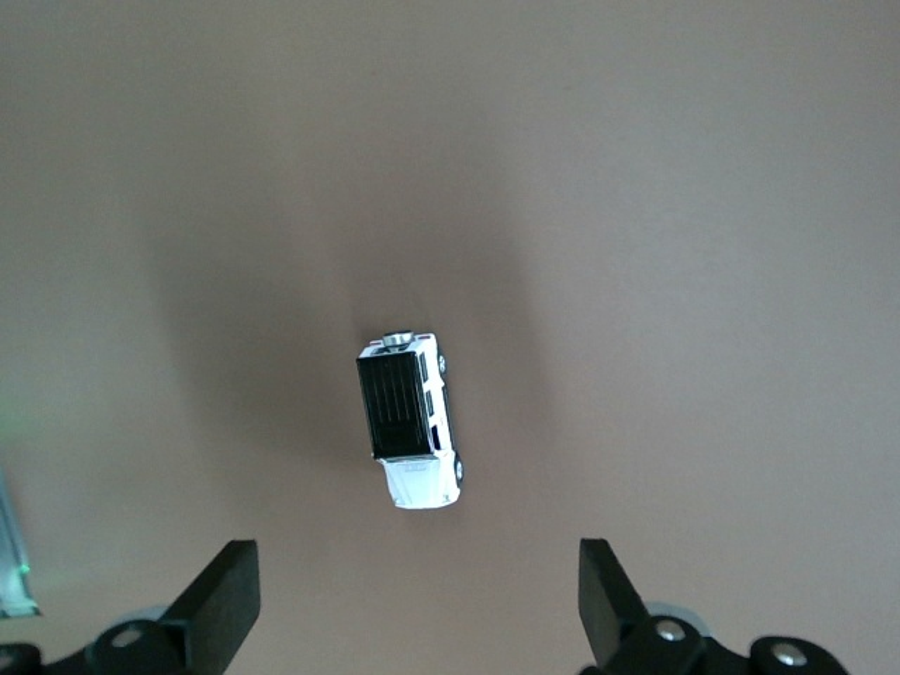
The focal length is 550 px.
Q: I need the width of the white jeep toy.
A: 0.053 m
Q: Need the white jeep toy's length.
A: 0.126 m
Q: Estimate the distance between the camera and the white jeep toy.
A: 0.354 m
